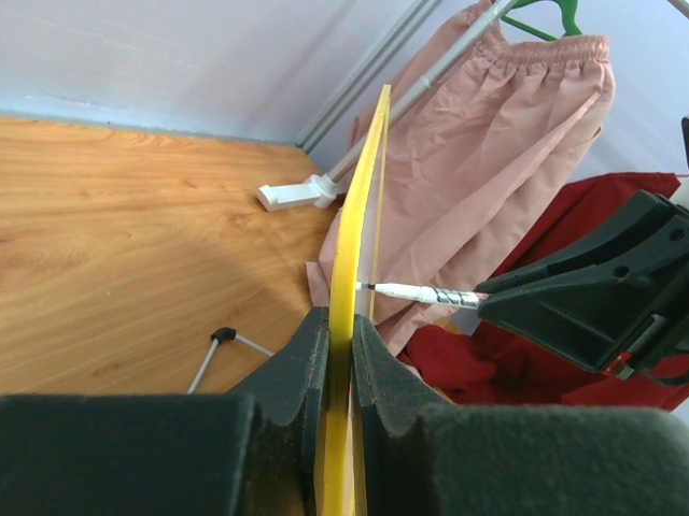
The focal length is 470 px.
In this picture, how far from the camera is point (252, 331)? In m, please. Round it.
approx. 0.45 m
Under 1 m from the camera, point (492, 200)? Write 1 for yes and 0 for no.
1
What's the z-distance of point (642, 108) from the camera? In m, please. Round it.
approx. 0.74 m
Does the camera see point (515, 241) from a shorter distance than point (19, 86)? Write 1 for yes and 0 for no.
0
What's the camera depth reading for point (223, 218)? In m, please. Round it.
approx. 0.55 m
